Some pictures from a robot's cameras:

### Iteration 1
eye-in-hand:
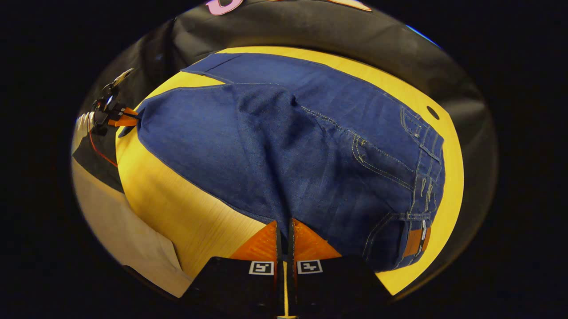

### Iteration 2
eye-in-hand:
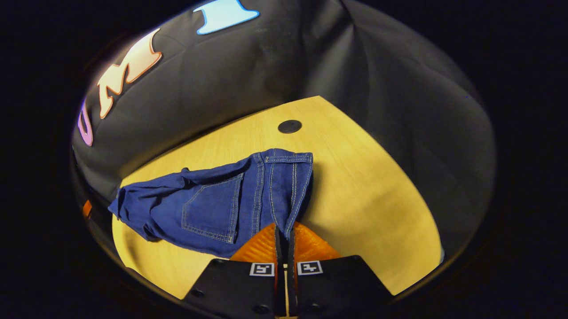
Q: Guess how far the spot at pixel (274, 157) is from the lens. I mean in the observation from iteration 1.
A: 6.8 inches.
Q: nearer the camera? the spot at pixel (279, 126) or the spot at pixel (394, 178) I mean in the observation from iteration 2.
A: The spot at pixel (394, 178).
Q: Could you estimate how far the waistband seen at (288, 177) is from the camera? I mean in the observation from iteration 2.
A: 6.9 inches.
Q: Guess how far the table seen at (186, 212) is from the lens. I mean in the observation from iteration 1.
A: 6.5 inches.
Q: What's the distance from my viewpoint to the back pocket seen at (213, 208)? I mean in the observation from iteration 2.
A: 6.8 inches.
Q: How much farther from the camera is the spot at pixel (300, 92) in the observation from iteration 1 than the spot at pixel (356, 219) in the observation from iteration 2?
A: 2.4 inches.
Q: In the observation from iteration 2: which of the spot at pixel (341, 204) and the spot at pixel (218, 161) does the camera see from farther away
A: The spot at pixel (218, 161).
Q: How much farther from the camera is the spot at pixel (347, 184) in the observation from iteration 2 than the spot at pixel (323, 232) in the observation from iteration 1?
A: 1.8 inches.
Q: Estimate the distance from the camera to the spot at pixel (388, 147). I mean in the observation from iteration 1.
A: 6.9 inches.
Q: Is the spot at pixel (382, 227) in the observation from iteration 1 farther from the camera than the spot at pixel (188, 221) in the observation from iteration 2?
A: No.
